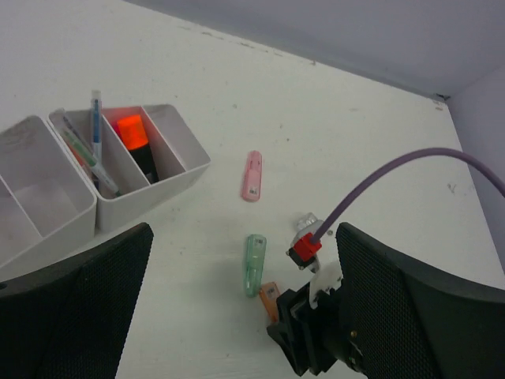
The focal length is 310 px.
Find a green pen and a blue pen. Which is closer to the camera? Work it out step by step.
Green pen: pixel (256, 242), depth ~ 43.5 cm
Blue pen: pixel (95, 94), depth ~ 28.6 cm
Depths: 28.6 < 43.5
Closer: blue pen
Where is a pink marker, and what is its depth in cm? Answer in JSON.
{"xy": [251, 191], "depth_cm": 46.1}
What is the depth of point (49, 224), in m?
0.343
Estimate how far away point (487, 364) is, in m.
0.061
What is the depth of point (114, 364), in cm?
11.4
